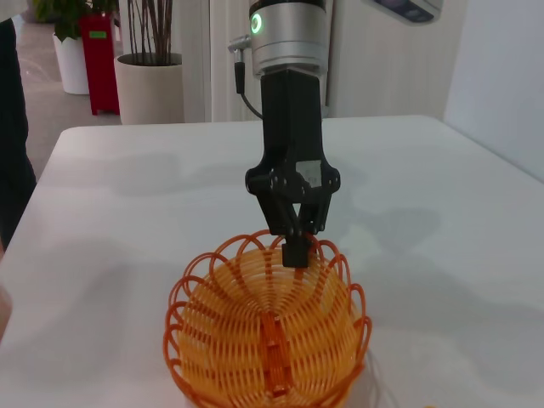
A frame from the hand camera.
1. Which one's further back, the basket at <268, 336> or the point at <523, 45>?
I'd go with the point at <523, 45>.
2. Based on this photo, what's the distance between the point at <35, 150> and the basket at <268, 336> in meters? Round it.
Just about 2.56 meters.
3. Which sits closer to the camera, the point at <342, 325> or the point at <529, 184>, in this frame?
I'd say the point at <342, 325>.
